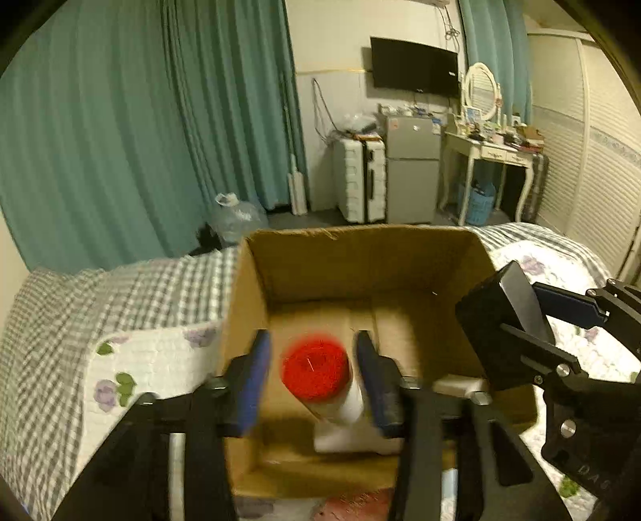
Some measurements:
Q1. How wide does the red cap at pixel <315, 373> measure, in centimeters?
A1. Probably around 3.0 centimeters.

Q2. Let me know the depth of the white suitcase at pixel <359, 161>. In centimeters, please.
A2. That's 139.9 centimeters.

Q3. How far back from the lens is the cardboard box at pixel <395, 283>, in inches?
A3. 10.1 inches or so.

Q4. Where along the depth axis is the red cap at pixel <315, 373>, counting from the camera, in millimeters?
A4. About 103 millimeters.

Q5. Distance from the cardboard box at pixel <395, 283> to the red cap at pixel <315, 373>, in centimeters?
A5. That's roughly 18.2 centimeters.

